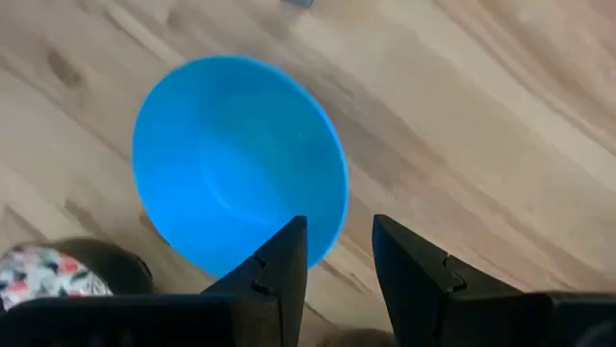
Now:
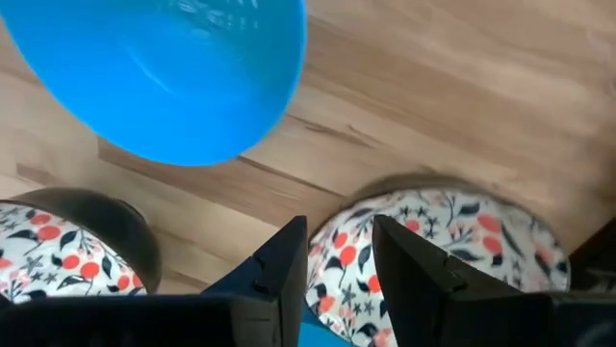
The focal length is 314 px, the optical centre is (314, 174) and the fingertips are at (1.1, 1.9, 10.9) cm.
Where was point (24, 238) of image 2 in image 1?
[48, 267]
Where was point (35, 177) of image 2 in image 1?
[77, 214]
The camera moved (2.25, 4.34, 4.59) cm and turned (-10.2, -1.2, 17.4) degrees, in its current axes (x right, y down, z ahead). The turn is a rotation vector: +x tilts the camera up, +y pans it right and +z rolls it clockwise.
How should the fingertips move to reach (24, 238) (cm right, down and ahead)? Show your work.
Same point in image 1: (48, 267)
Lens distortion: small
Corrected for the turn = (48, 267) rotated by (10.2, 1.2, -17.4) degrees = (102, 277)
Shift in x = 102 - 24 = 78 px
Pixels from centre = 102 - 314 = -212 px
Depth = (focal length * move right - pixels from centre * move ahead) / shift = (314 * 2.25 - (-212) * 4.59) / 78 = (706.5 - (-973.08)) / 78 = 1679.58 / 78 = 21.5 cm
Right of the camera: about -20.2 cm
Down from the camera: about 4.4 cm
From the fingertips = (right, down, depth) - fingertips = (-20.2, 4.4, 21.5) - (1.1, 1.9, 10.9) = (-21.3, 2.5, 10.6) cm
Between the fingers? no
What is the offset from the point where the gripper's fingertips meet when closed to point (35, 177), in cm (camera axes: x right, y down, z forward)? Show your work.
Same point in image 1: (77, 214)
Lens distortion: small
Corrected for the turn = (77, 214) rotated by (10.2, 1.2, -17.4) degrees = (107, 224)
Shift in x = 107 - 35 = 72 px
Pixels from centre = 107 - 314 = -207 px
Depth = (focal length * move right - pixels from centre * move ahead) / shift = (314 * 2.25 - (-207) * 4.59) / 72 = (706.5 - (-950.13)) / 72 = 1656.63 / 72 = 23.0 cm
Right of the camera: about -20.8 cm
Down from the camera: about 0.2 cm
From the fingertips = (right, down, depth) - fingertips = (-20.8, 0.2, 23.0) - (1.1, 1.9, 10.9) = (-21.9, -1.7, 12.1) cm
Between the fingers? no
